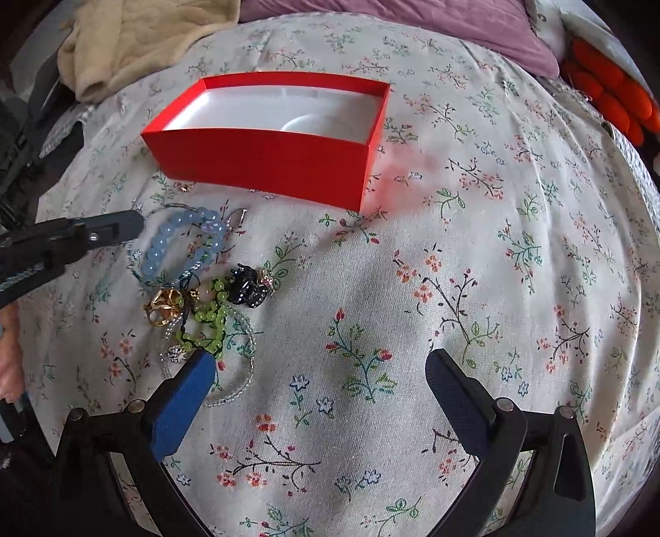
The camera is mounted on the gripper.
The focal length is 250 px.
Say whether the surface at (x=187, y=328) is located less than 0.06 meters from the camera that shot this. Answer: no
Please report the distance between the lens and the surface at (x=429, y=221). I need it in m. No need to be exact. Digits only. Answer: 0.15
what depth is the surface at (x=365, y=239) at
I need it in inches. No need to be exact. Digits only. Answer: 6
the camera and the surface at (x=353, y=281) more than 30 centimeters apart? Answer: no
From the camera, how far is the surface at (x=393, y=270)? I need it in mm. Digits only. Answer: 143
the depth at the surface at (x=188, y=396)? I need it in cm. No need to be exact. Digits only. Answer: 8
